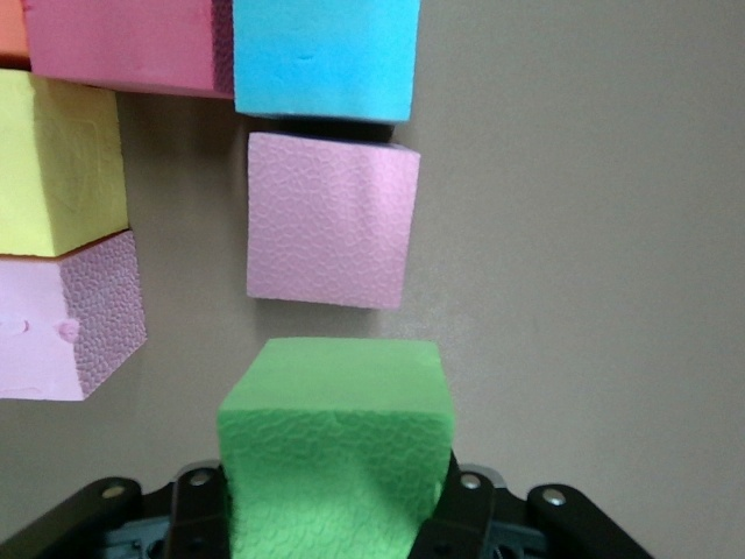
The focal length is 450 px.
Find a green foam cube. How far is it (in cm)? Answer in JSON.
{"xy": [334, 427], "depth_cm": 10.9}
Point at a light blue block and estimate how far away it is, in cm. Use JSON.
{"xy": [334, 58], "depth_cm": 14.9}
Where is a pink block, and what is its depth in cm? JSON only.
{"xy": [330, 203], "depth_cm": 16.1}
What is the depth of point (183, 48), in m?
0.146
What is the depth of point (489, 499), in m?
0.108
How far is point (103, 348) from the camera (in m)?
0.197
